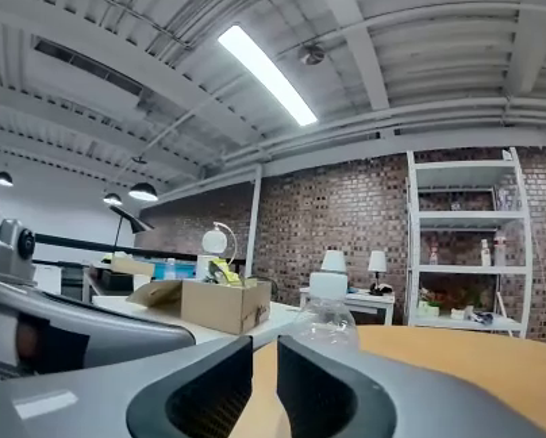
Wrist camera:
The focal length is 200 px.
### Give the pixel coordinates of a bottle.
(323, 308)

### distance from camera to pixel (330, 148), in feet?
Around 9.0 feet.

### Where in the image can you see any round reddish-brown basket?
This photo doesn't show any round reddish-brown basket.

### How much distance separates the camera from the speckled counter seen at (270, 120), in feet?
I don't see the speckled counter anywhere in the frame.

